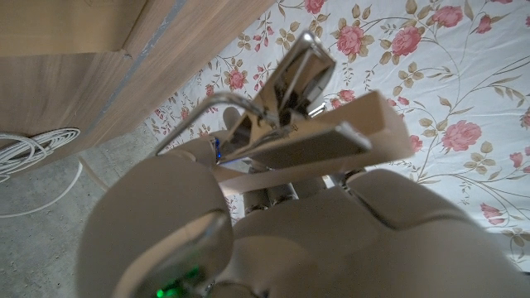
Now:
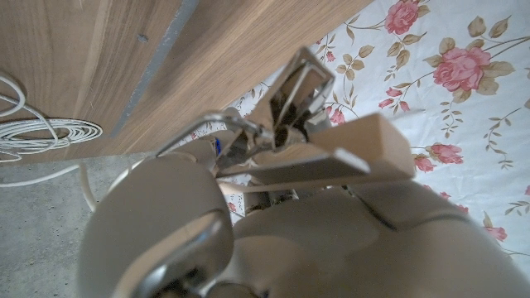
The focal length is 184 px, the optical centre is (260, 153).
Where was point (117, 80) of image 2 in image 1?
[101, 89]
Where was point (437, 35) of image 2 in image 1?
[336, 16]
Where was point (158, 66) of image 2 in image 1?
[135, 70]
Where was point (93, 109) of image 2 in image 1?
[75, 116]
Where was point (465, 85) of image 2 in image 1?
[353, 51]
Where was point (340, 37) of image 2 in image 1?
[275, 14]
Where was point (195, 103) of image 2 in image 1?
[162, 86]
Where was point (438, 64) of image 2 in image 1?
[338, 37]
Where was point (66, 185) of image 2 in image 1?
[52, 189]
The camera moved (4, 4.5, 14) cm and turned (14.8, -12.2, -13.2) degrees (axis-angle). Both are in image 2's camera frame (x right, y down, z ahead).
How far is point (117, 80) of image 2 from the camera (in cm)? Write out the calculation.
Match in image 1: (101, 89)
Lens distortion: small, but non-square pixels can throw off triangulation
Estimated depth ≈ 33.3 cm
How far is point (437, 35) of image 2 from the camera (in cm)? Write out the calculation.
Match in image 1: (336, 16)
Lens distortion: small, but non-square pixels can throw off triangulation
Estimated depth ≈ 28.6 cm
